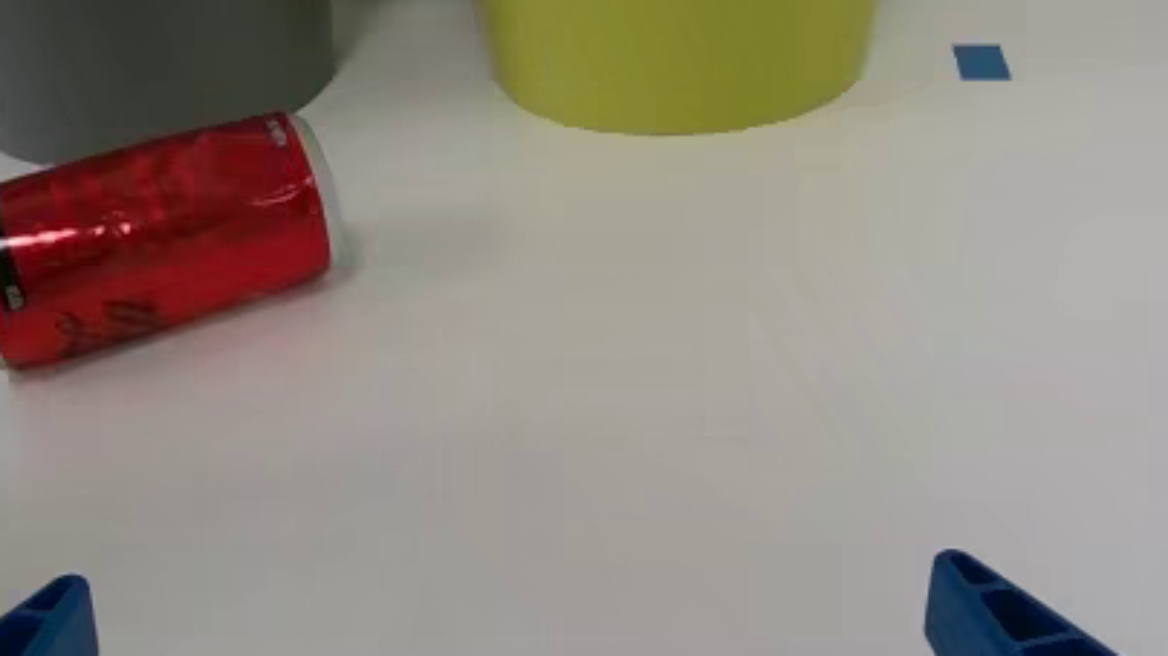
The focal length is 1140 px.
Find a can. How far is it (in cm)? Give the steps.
Position in the image: (62, 261)
Edges: (121, 147), (176, 324)
Apparent span = sqrt((176 - 121)^2 + (324 - 147)^2) = 185 px
Real span ≈ 5.4 cm
Depth = focal length * real span / apparent span = 1140 * 5.4 / 185 = 33.3 cm
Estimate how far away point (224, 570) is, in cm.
25.8
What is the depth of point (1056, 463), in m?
0.264
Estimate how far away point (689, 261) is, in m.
0.354
